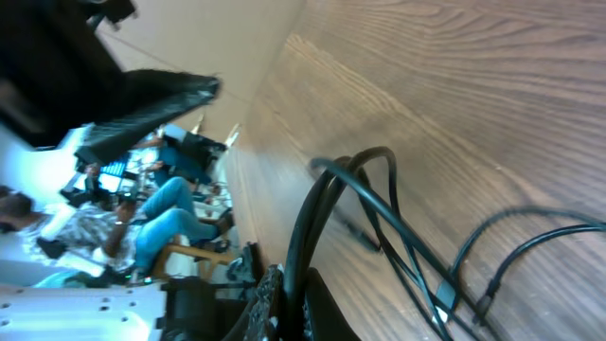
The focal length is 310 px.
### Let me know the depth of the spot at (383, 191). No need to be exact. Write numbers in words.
Thirty-seven centimetres

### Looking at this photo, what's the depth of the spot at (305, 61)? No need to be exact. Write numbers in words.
Sixty-eight centimetres

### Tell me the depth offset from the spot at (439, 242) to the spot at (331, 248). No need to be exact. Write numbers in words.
Twelve centimetres

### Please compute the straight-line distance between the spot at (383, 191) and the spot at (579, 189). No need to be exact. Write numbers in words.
Eighteen centimetres

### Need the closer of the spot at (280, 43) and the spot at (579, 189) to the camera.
The spot at (579, 189)

